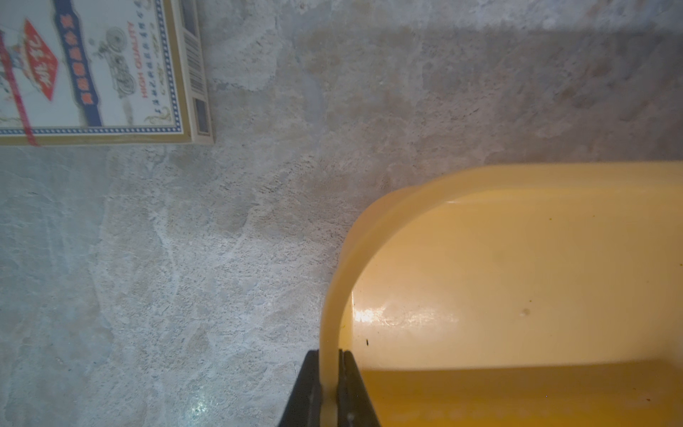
Identify whether the storage box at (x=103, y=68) is left or right of the gripper in the image. Answer: left
For the storage box, give the up-or-down offset from the gripper's boresight in the wrist image. Give it in cm. Answer: Jog 9.7 centimeters up.
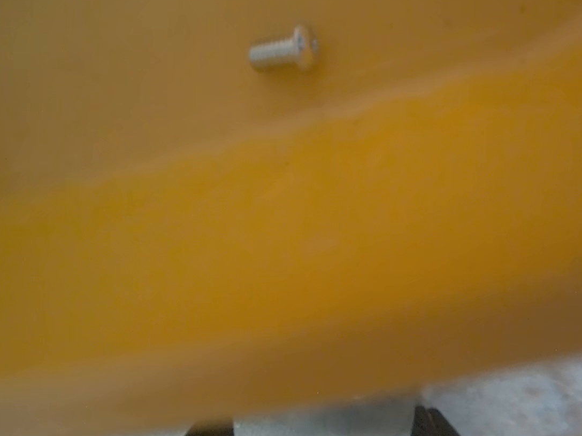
For the screw, give the up-or-down offset from the gripper's boresight in the wrist image. Give it in cm. Answer: Jog 8.3 centimeters up.
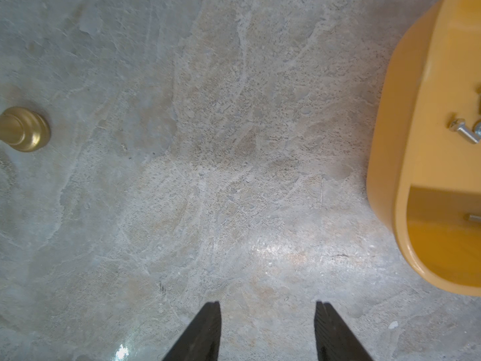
For the screw at (x=457, y=126), give the up-or-down offset from the gripper's boresight in the wrist image. Give it in cm. Answer: Jog 5.1 centimeters up.
